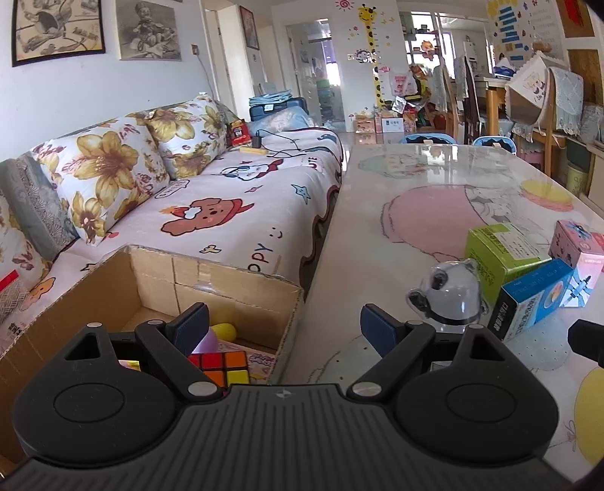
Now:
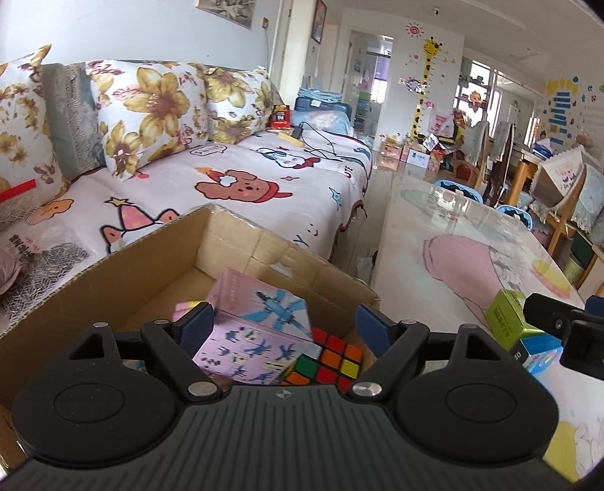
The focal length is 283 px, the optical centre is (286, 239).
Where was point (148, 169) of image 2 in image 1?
[117, 226]
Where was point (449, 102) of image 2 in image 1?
[403, 60]
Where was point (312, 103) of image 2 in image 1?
[265, 108]
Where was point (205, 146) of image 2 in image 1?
[168, 186]
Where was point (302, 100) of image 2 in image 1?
[255, 109]
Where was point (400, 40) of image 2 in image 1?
[334, 18]
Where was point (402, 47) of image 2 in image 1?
[339, 23]
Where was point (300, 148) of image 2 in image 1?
[264, 156]
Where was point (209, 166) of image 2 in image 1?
[174, 205]
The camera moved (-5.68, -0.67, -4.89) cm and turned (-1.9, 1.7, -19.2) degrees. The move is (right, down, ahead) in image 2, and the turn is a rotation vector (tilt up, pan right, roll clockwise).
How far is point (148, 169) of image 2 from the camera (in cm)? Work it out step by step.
In image 1: (117, 226)
Lens distortion: too large to triangulate
Depth by eye ≈ 71.6 cm
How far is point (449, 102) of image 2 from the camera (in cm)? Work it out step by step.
In image 1: (403, 60)
Lens distortion: too large to triangulate
Depth by eye ≈ 303.7 cm
